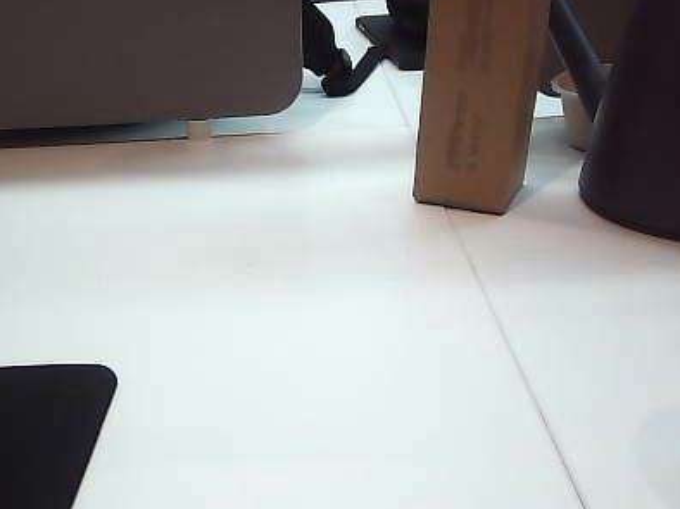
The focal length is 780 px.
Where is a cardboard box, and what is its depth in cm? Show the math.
Pixel: (484, 47)
Edge pixels: (428, 44), (542, 60)
Size in the image = √((542 − 428)² + (60 − 44)²) = 115 px
Real size ≈ 7.4 cm
Distance = focal length × real size / size in the image = 780 × 7.4 / 115 = 50.2 cm
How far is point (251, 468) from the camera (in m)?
0.339
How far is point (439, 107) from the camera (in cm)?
54.0
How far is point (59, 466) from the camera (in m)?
0.346
